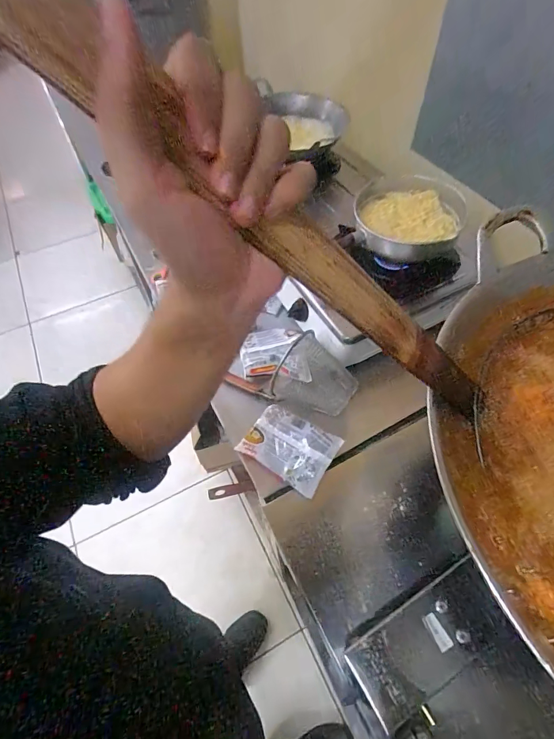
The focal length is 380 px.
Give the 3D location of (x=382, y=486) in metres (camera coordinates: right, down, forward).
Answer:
(0.173, 0.192, 0.629)

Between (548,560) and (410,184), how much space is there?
0.71 meters

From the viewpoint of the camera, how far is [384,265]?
0.74 meters

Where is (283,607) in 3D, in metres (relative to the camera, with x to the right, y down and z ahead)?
(0.020, 0.798, 1.281)

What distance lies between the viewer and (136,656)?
14.38 inches

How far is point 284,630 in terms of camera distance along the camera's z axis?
1.24 m

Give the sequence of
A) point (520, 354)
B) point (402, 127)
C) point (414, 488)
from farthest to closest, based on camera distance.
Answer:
point (402, 127)
point (414, 488)
point (520, 354)

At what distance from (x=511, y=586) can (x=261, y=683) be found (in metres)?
1.18

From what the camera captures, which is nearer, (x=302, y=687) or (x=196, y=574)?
(x=302, y=687)

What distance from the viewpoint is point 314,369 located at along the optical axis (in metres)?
0.71

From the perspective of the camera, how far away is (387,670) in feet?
1.46

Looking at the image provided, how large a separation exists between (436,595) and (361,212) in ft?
2.13

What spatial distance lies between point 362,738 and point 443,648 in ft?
2.95

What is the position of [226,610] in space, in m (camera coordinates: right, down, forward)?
(-0.189, 0.896, 1.417)

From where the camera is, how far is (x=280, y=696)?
1.14 m

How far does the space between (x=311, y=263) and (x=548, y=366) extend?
1.170 ft

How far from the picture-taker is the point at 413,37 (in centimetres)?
98.8

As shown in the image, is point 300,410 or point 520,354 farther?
point 300,410

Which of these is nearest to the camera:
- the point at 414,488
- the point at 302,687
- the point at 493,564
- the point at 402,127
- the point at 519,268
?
the point at 493,564

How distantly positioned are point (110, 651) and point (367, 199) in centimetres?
80.1

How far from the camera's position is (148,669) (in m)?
0.36

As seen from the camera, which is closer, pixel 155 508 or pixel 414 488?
pixel 414 488

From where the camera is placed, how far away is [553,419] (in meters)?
0.40
